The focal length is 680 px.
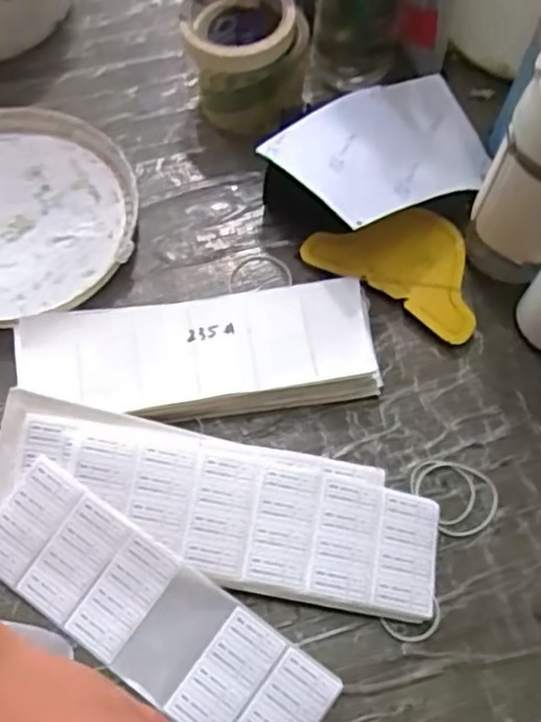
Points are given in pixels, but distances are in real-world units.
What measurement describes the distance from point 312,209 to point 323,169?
1.64 inches

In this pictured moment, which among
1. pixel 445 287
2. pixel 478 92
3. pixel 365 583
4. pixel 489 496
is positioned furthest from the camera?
pixel 478 92

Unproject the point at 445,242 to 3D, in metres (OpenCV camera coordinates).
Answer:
(0.136, -0.088, 0.573)

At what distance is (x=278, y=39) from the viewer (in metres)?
0.58

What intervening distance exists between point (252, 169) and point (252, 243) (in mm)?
72

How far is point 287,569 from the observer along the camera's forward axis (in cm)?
43.3

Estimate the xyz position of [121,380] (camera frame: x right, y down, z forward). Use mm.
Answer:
(-110, 18, 489)

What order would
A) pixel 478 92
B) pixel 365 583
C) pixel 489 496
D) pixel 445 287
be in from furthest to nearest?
pixel 478 92
pixel 445 287
pixel 489 496
pixel 365 583

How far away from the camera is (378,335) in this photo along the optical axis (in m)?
0.54

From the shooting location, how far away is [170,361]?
19.67 inches

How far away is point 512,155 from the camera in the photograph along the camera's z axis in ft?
1.61

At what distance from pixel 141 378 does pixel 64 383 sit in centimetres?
5.5

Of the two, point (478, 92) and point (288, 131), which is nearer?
point (288, 131)

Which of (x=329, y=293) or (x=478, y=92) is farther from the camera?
(x=478, y=92)

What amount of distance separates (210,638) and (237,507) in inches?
3.47

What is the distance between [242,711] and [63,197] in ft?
1.43

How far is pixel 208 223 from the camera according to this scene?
1.936 ft

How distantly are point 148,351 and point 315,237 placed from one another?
0.551 feet

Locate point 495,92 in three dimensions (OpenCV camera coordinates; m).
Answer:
(0.196, -0.230, 0.666)

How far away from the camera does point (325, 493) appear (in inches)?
18.01

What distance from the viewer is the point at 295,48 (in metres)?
0.60

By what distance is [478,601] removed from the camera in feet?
1.47

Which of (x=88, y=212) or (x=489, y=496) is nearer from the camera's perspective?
(x=489, y=496)
